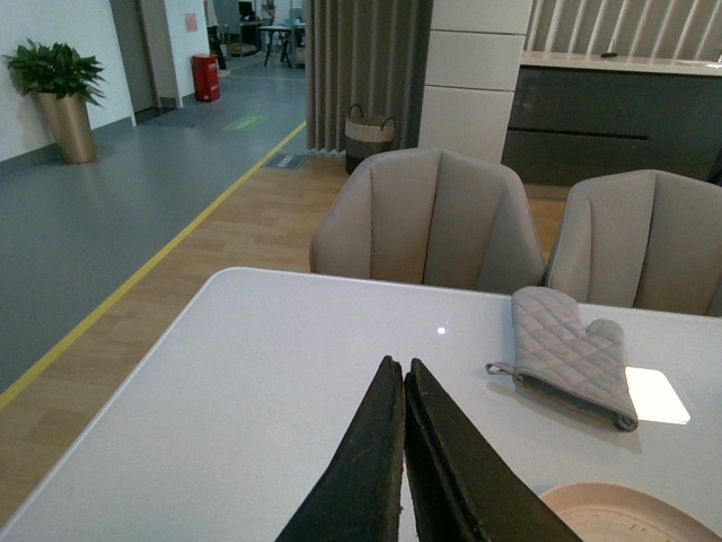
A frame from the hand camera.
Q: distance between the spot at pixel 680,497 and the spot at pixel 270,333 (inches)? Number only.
20.7

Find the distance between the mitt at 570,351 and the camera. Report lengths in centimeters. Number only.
60.1

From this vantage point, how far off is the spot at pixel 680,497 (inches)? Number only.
17.6

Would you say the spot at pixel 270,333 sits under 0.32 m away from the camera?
no

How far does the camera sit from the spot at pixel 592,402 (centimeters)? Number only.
53.5

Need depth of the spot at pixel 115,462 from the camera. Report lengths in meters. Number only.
0.468

